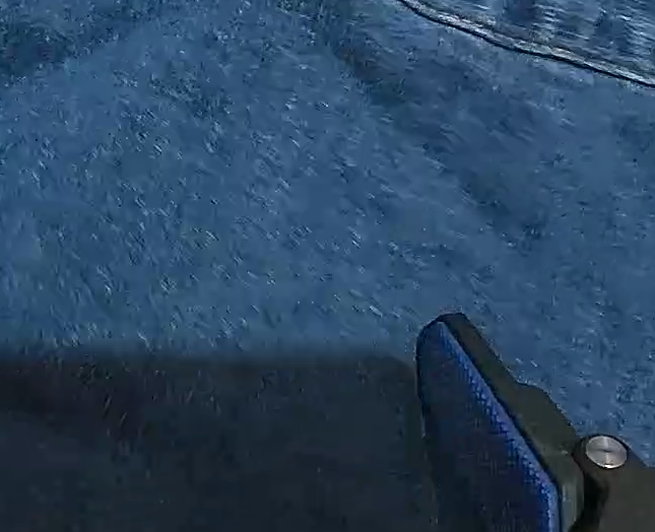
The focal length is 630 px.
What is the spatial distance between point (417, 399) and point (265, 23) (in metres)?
0.080

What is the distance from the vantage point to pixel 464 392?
9.7 cm

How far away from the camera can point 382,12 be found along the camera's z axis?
0.402 ft

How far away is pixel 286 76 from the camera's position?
4.76 inches

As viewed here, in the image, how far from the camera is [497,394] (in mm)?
91

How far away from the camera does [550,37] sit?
0.124 metres

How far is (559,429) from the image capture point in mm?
83

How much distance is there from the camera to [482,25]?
124 millimetres

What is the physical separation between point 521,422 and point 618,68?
82 millimetres

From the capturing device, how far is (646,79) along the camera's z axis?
12.2 cm

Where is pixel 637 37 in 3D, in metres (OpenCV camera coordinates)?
(0.072, -0.046, 0.121)

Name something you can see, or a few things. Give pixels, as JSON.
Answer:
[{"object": "dark blue denim jacket", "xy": [178, 112]}]

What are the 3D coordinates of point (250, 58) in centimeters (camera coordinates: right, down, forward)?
(-1.5, -4.2, 12.1)
